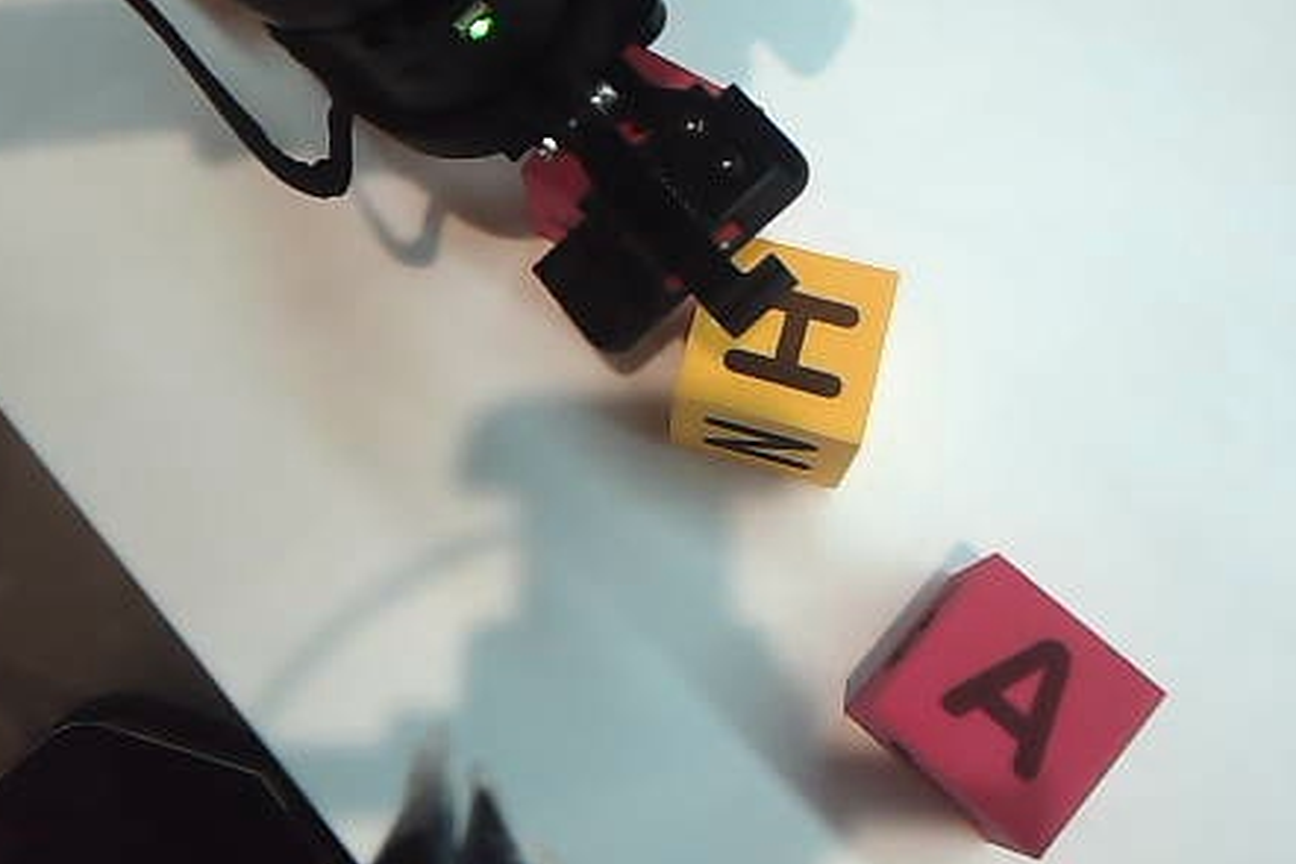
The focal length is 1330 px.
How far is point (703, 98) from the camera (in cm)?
27.5
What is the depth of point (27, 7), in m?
0.45
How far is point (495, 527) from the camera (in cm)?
39.1
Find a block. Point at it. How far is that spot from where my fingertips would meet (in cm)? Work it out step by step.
Where the fingertips would meet: at (458, 818), depth ≈ 9.6 cm
Block: at (1009, 700), depth ≈ 32.2 cm
Forward = object depth − fingertip depth = 32.2 − 9.6 = 22.6 cm
Right of the fingertips ≈ 11.1 cm
Down from the fingertips ≈ 6.0 cm
Distance = √(forward² + right² + down²) = √(22.6² + 11.1² + 6.0²) = 25.9 cm
